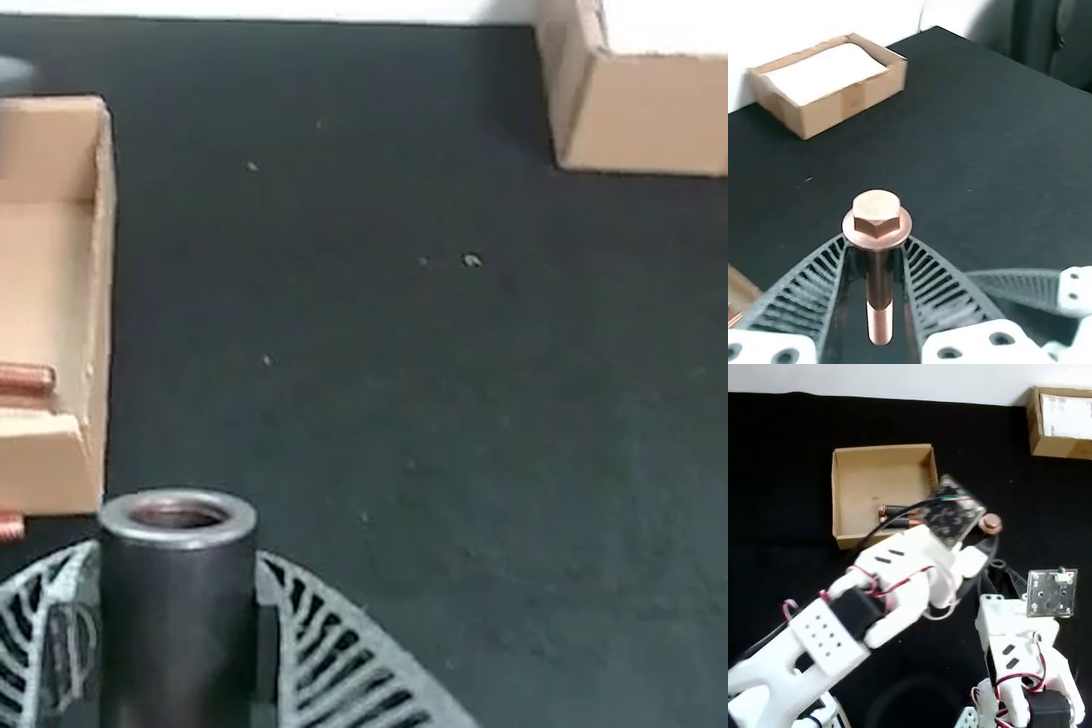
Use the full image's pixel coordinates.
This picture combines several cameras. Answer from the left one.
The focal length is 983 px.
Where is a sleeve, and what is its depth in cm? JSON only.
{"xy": [175, 654], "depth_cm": 12.2}
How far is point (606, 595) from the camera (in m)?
0.274
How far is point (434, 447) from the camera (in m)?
0.309
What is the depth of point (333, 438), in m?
0.312
